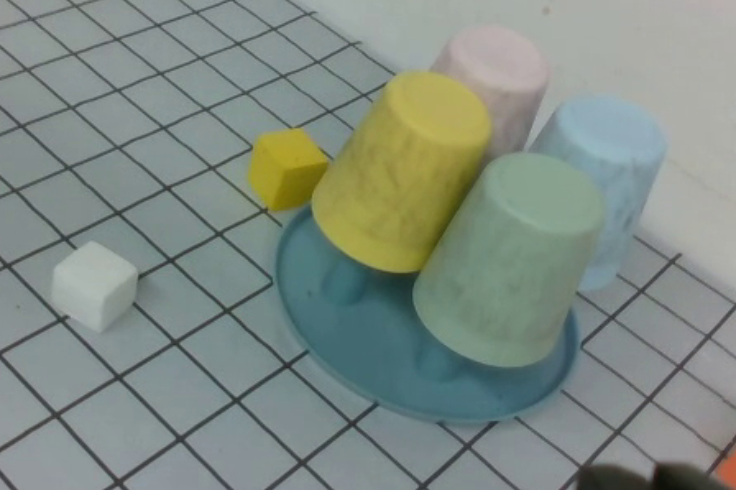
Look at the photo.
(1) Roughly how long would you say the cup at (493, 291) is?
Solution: 104 mm
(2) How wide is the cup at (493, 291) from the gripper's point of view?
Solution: 65 mm
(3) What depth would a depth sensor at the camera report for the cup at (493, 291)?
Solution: 462 mm
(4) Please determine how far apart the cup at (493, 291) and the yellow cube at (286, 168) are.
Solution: 179 mm
